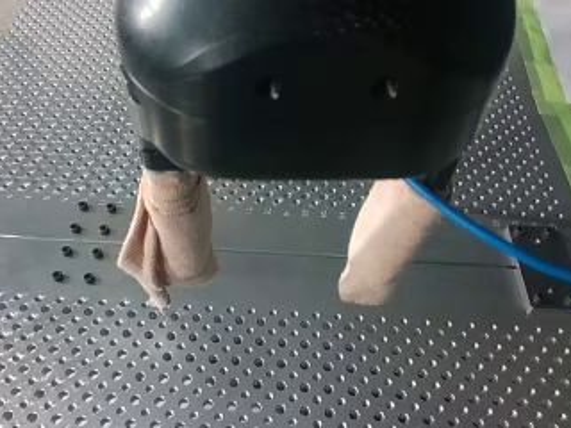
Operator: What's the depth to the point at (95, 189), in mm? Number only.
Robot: 592
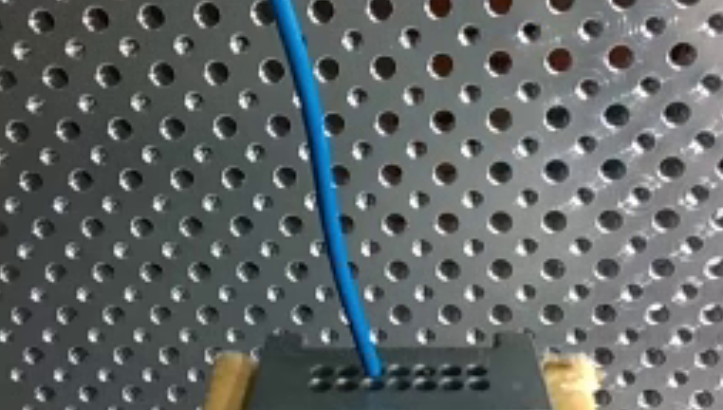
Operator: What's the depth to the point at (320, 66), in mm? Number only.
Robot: 305
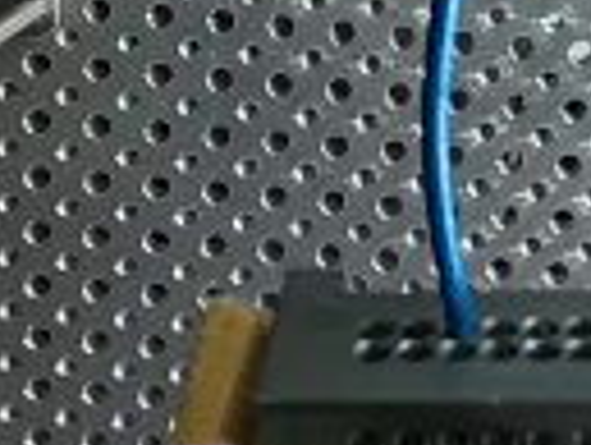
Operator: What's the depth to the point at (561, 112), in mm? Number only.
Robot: 461
